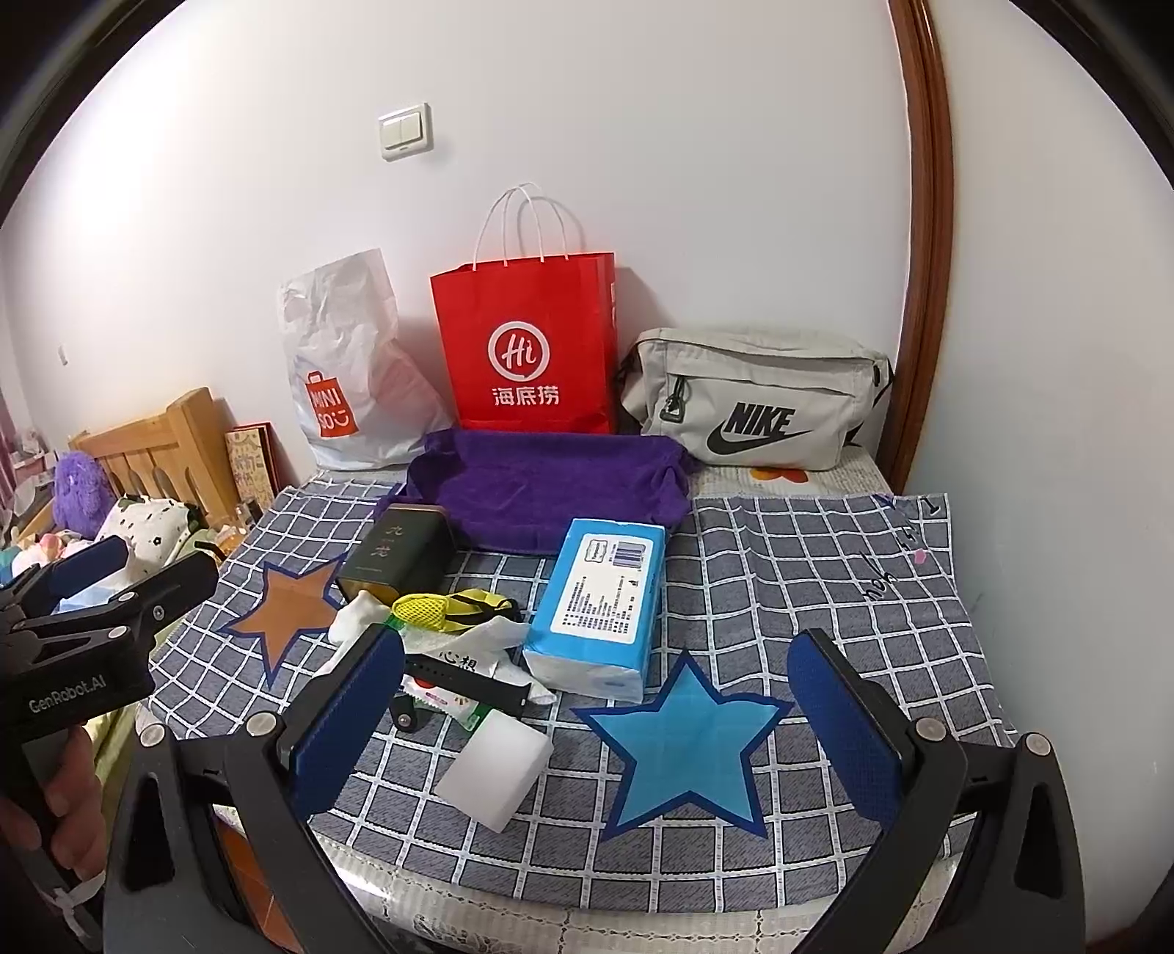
**Sorting the light switch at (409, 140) and the grey Nike pouch by pixel row counted from the top, largest first, which ends up first in the list: the grey Nike pouch or the light switch?
(A) the light switch
(B) the grey Nike pouch**
(B) the grey Nike pouch

**If someone assumed the tissue pack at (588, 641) was exactly as large as the white Miniso plastic bag at (368, 409), would they overestimate or underestimate the size of the tissue pack?
(A) underestimate
(B) overestimate**
(B) overestimate

**If this photo were rotated 90 degrees counterclockwise, would the tissue pack end up below or above the light switch?
(A) above
(B) below**
(A) above

**Say the light switch is blown rightward. Does it drift toward the middle or the edge of the image?
(A) the edge
(B) the middle**
(B) the middle

